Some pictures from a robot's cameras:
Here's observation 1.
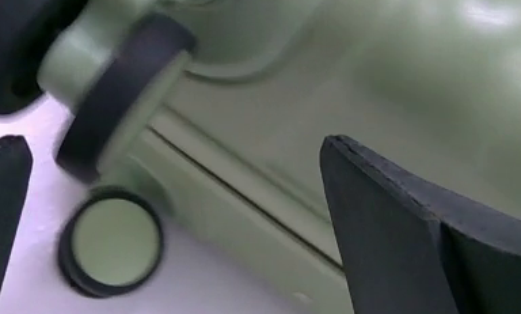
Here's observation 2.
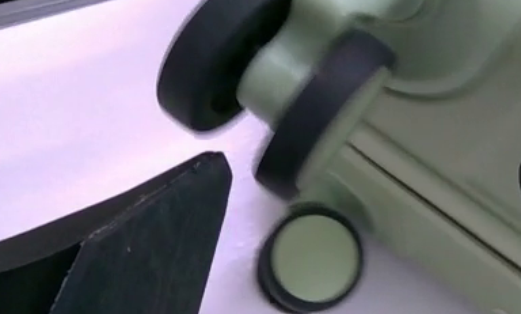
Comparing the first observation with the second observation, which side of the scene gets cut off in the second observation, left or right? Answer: right
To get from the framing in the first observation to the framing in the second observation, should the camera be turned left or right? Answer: left
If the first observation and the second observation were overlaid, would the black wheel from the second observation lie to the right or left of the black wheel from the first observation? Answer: right
